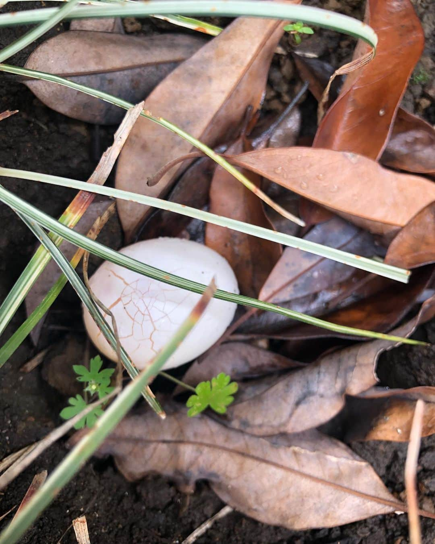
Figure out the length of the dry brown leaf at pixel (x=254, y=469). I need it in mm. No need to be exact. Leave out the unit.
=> 96
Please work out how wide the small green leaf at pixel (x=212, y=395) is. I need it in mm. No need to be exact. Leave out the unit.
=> 12
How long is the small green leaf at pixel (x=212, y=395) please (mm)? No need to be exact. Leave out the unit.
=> 18
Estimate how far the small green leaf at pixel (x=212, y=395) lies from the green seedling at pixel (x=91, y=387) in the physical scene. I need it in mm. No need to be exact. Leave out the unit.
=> 39
